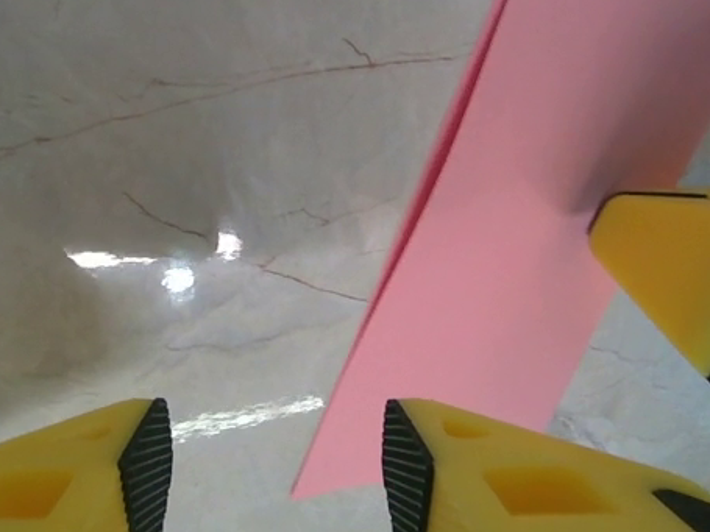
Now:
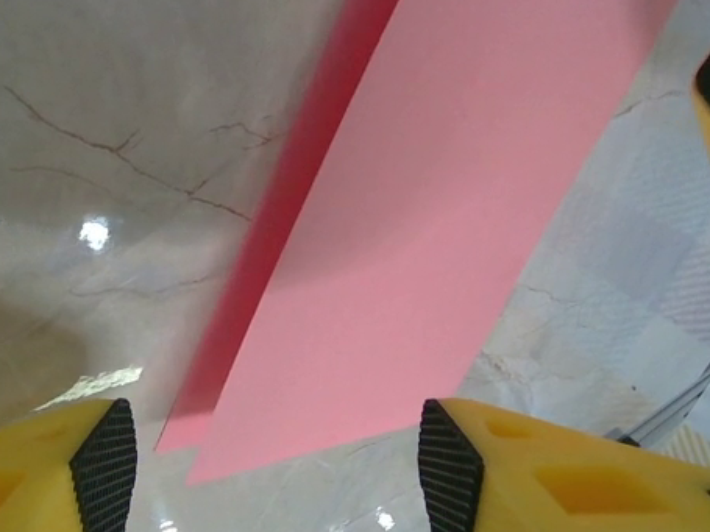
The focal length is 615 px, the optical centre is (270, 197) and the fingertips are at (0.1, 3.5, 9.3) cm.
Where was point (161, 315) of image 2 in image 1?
[239, 367]
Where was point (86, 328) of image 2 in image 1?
[179, 376]
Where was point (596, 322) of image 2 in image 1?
[676, 384]
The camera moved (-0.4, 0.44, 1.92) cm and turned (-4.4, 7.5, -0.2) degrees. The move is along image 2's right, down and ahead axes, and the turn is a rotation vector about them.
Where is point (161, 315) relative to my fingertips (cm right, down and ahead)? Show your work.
In image 1: (239, 367)
Lens distortion: small
With the camera's turn undone = (239, 367) rotated by (4.4, -7.5, 0.2) degrees = (158, 319)
Shift in y = 319 - 315 = 4 px, too small to triangulate
Depth by eye ≈ 9.8 cm
Right of the camera = (x - centre x) × depth / focal length = (161 - 270) × 9.8 / 615 = -1.7 cm
Down from the camera = (y - centre y) × depth / focal length = (315 - 197) × 9.8 / 615 = 1.9 cm
Offset = (right, down, depth) - fingertips = (-1.7, 1.9, 9.8) - (0.1, 3.5, 9.3) = (-1.8, -1.6, 0.5) cm
Between the fingers? maybe
